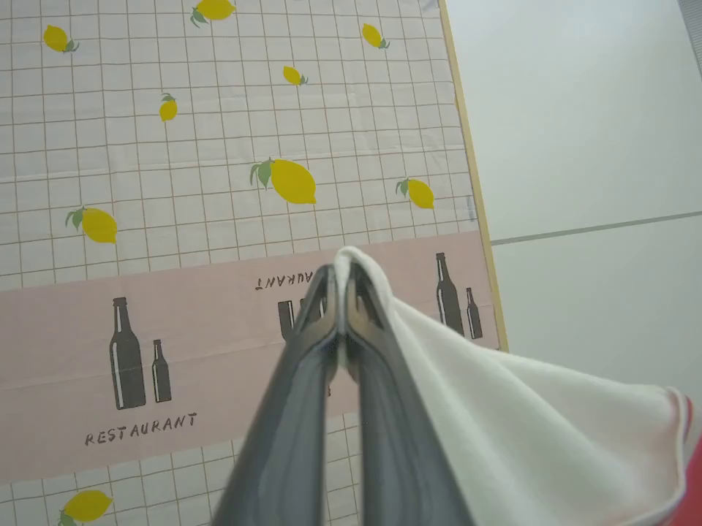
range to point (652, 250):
107.4 cm
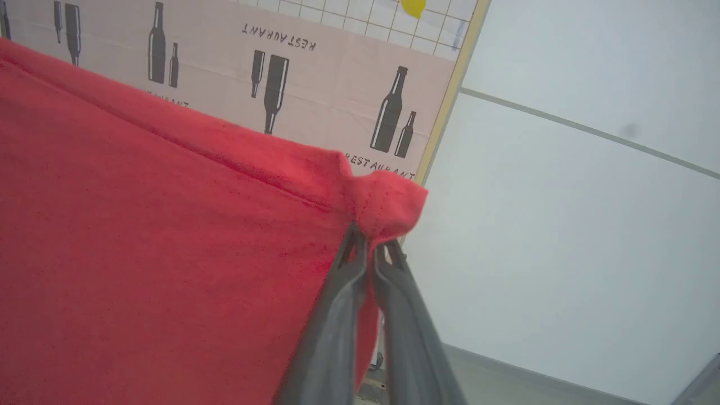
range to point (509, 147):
78.2 cm
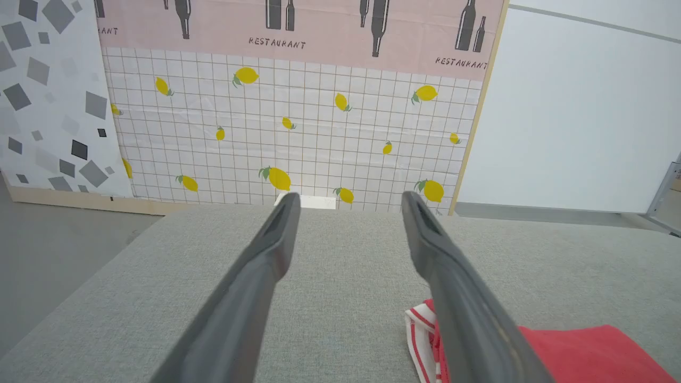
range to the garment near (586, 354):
20.7 cm
